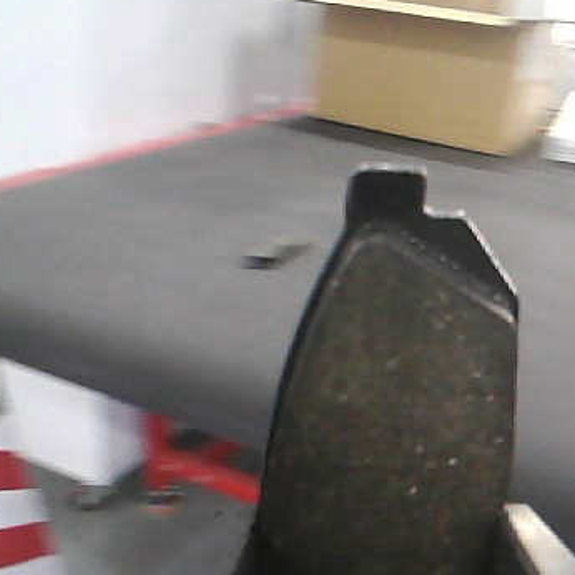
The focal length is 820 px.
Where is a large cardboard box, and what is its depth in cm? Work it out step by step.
Position in the image: (457, 80)
Opposite edges: (318, 61), (553, 92)
Size in pixels = √((553 − 318)² + (92 − 61)²) = 237 px
Physical size ≈ 49.7 cm
Distance from the camera = focal length × physical size / size in pixels = 820 × 49.7 / 237 = 172.0 cm
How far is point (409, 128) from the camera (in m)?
1.661
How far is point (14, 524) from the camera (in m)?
1.245
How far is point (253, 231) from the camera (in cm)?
110.2
